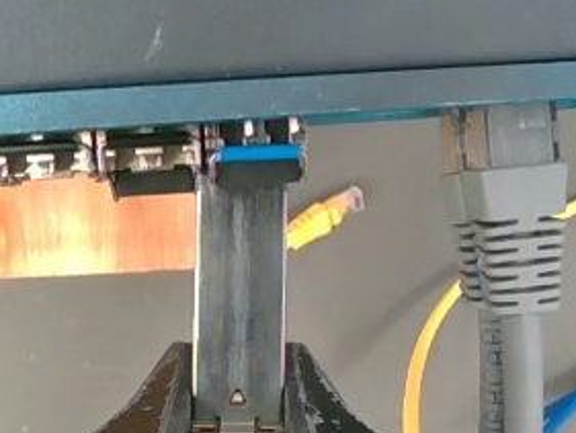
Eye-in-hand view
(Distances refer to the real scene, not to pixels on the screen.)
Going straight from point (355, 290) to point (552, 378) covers 4.3 inches.
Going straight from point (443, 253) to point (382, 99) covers 12.1 inches.
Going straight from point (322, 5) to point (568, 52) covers 1.3 inches.
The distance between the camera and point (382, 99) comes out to 4.1 inches.
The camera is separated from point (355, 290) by 15.6 inches.
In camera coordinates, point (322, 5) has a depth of 4.0 inches.
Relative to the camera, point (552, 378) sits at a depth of 15.9 inches.
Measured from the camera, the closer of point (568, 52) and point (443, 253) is point (568, 52).
